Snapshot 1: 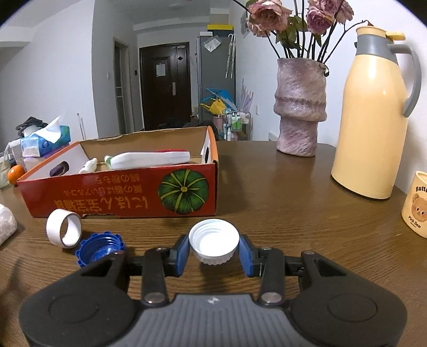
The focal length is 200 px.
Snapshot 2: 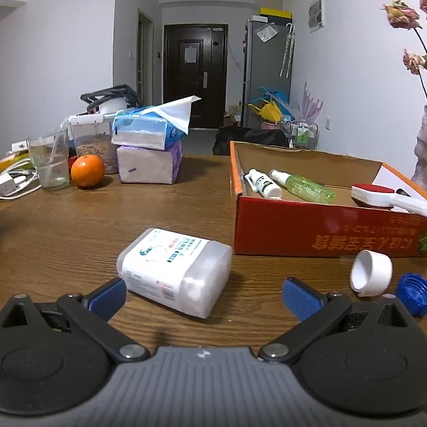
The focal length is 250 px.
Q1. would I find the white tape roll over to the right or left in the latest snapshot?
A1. right

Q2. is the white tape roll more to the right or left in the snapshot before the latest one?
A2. left

